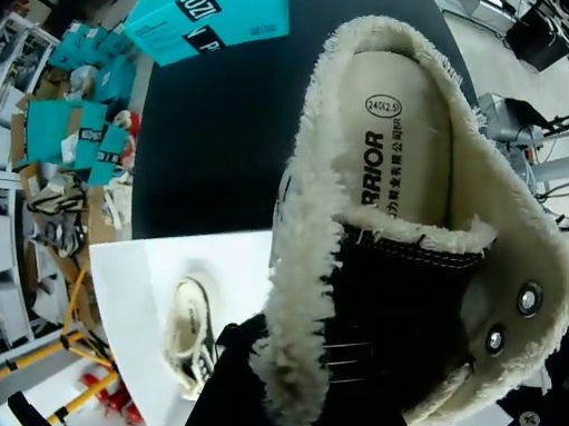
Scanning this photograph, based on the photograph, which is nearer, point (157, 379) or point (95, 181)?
point (157, 379)

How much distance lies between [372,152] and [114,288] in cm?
39.1

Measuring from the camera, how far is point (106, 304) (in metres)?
0.26

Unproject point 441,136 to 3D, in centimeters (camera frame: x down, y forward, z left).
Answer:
(-4.0, 9.5, -7.9)

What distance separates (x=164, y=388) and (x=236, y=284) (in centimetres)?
29.8

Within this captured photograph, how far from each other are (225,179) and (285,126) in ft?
0.42

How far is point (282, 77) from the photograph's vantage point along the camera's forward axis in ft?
1.19

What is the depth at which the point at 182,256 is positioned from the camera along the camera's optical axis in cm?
36.6

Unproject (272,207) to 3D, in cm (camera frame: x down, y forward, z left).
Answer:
(-0.8, 35.7, 1.8)

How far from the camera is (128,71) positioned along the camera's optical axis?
1.14 m

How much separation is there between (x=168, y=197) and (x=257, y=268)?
0.655 ft

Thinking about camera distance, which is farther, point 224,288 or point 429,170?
point 224,288

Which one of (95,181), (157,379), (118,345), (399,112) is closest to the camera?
(399,112)

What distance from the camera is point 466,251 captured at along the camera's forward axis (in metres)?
0.06

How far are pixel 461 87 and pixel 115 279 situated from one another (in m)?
0.72

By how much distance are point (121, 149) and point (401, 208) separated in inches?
58.82

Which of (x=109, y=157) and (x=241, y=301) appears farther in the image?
(x=109, y=157)

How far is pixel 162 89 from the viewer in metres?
0.39

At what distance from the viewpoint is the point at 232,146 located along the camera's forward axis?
36.7 centimetres

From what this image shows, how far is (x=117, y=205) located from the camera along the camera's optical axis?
1191 mm

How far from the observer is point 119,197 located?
1.19 m

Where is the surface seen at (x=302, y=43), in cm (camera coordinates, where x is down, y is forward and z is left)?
(-32.0, 36.0, -3.0)

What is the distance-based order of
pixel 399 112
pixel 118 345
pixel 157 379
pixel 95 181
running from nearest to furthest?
pixel 399 112, pixel 118 345, pixel 157 379, pixel 95 181
